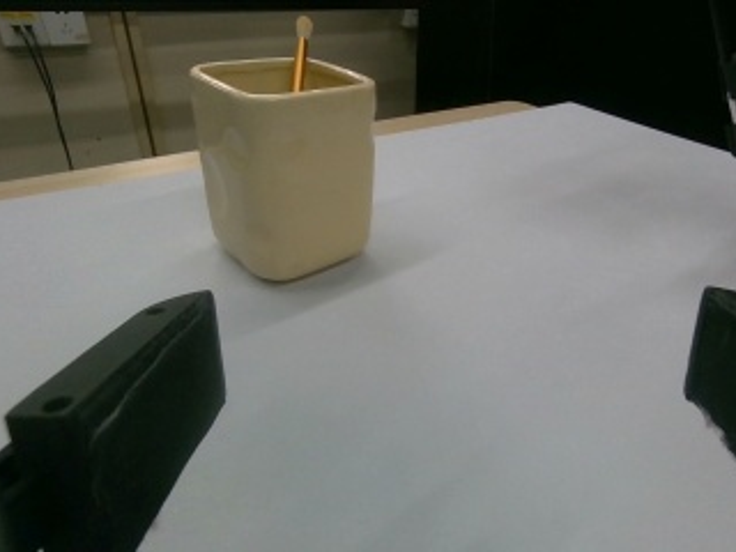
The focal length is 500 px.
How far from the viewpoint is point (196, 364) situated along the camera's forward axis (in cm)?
8.2

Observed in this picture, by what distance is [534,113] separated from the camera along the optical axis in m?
0.633

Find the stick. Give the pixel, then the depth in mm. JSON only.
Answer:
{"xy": [300, 51], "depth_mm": 309}

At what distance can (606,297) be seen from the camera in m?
0.298

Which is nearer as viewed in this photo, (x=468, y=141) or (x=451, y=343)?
(x=451, y=343)

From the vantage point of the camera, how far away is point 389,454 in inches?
8.00

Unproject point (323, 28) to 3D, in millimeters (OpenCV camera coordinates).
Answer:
(-138, -779, 1582)

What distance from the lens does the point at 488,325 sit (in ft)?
0.899

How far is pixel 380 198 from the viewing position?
15.93 inches

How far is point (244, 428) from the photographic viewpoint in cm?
21.3

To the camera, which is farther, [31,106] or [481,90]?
[481,90]

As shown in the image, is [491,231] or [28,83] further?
[28,83]

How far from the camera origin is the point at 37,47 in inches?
46.25

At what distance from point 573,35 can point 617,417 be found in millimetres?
1241

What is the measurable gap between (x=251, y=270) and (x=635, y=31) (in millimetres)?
1124

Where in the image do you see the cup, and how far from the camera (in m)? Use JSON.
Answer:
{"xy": [286, 166], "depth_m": 0.256}

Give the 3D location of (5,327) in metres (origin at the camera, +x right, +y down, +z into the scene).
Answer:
(-0.182, 0.026, 0.265)

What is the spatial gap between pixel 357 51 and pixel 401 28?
19.6 cm

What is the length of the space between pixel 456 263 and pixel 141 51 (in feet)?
4.291
